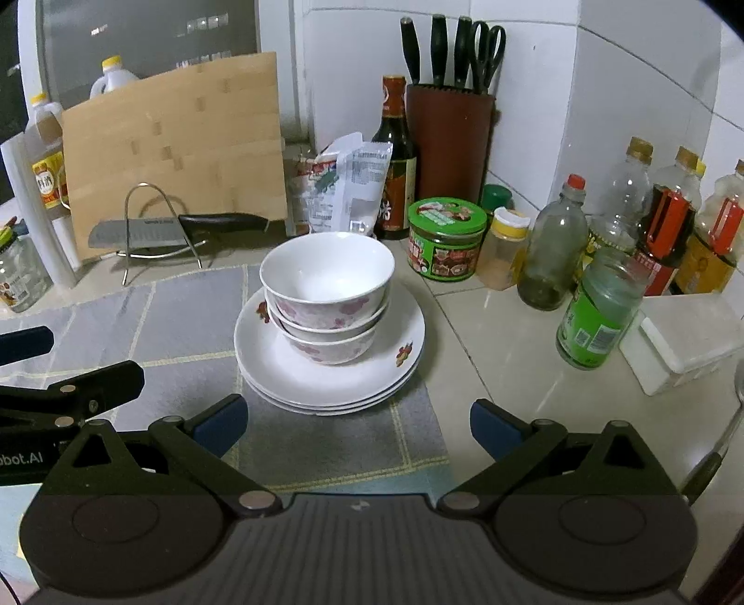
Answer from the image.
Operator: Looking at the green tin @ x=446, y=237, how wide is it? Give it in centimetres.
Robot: 9.3
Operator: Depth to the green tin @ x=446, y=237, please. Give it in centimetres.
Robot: 39.4
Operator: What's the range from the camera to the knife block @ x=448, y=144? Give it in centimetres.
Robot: 42.7
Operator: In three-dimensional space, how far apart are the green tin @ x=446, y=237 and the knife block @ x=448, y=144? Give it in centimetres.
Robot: 15.2
